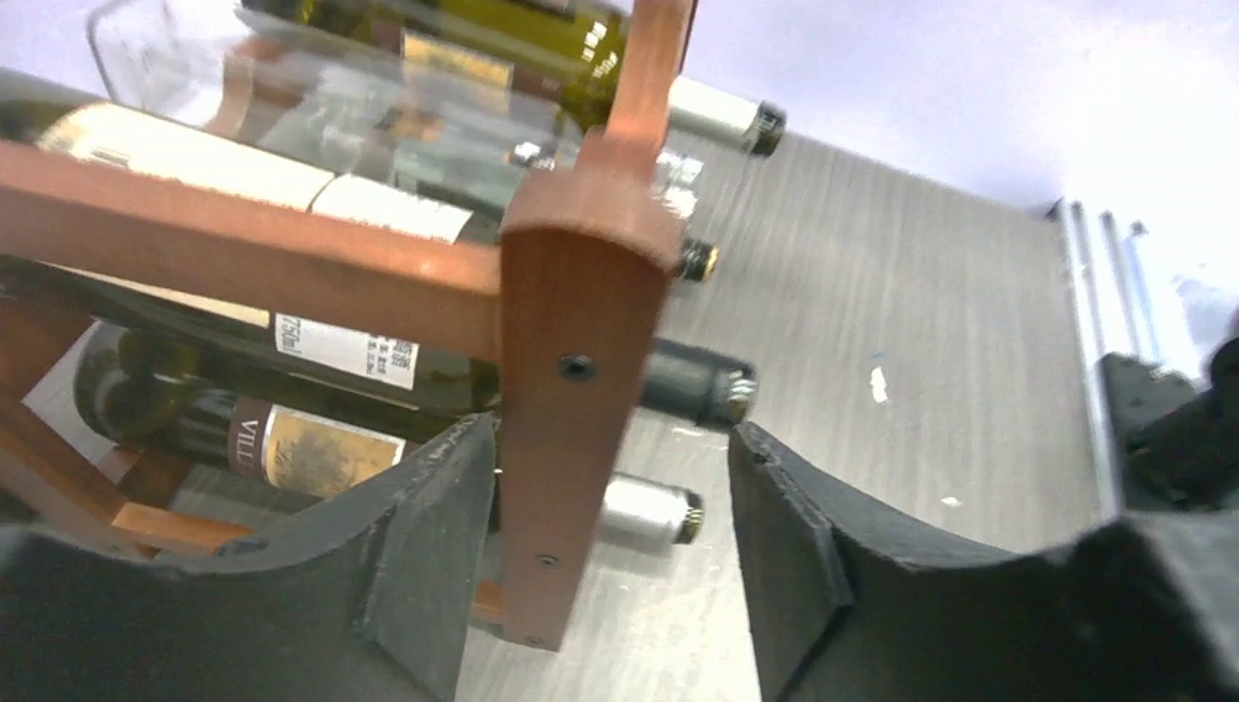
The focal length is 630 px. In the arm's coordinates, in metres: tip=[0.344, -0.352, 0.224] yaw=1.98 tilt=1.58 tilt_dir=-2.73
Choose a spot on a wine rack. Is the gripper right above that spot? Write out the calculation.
Wine rack: pixel (535, 310)
Where the gripper would land: (608, 430)
Offset right in the picture ≈ -0.017 m
Offset up in the picture ≈ -0.002 m
Picture right, in the arm's axes = (cos(yaw), sin(yaw)) = (cos(1.98), sin(1.98)) = (-0.398, 0.917)
Picture up, in the arm's axes = (-sin(yaw), cos(yaw)) = (-0.917, -0.398)
Move = offset right · picture right + offset up · picture up = -0.017 · (-0.398, 0.917) + (-0.002) · (-0.917, -0.398) = (0.009, -0.015) m
Target = tip + move = (0.344, -0.352) + (0.009, -0.015) = (0.353, -0.367) m
Distance to move = √(0.009² + (-0.015)²) = 0.017 m
Lined up (within 0.02 m)? 0.017 < 0.02, so yes
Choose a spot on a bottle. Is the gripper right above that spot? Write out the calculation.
Bottle: pixel (539, 50)
Where the gripper would land: (608, 430)
Offset right in the picture ≈ -0.036 m
Offset up in the picture ≈ 0.243 m
Picture right, in the arm's axes = (cos(yaw), sin(yaw)) = (cos(1.98), sin(1.98)) = (-0.398, 0.917)
Picture up, in the arm's axes = (-sin(yaw), cos(yaw)) = (-0.917, -0.398)
Move = offset right · picture right + offset up · picture up = -0.036 · (-0.398, 0.917) + 0.243 · (-0.917, -0.398) = (-0.209, -0.130) m
Target = tip + move = (0.344, -0.352) + (-0.209, -0.130) = (0.135, -0.482) m
Distance to move = √((-0.209)² + (-0.130)²) = 0.246 m
Lined up (within 0.02 m)? 0.246 ≥ 0.02, so no
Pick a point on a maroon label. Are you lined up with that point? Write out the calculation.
Maroon label: pixel (252, 410)
Where the gripper would land: (608, 430)
Offset right in the picture ≈ -0.145 m
Offset up in the picture ≈ 0.075 m
Picture right, in the arm's axes = (cos(yaw), sin(yaw)) = (cos(1.98), sin(1.98)) = (-0.398, 0.917)
Picture up, in the arm's axes = (-sin(yaw), cos(yaw)) = (-0.917, -0.398)
Move = offset right · picture right + offset up · picture up = -0.145 · (-0.398, 0.917) + 0.075 · (-0.917, -0.398) = (-0.011, -0.163) m
Target = tip + move = (0.344, -0.352) + (-0.011, -0.163) = (0.333, -0.515) m
Distance to move = √((-0.011)² + (-0.163)²) = 0.163 m
Lined up (within 0.02 m)? 0.163 ≥ 0.02, so no
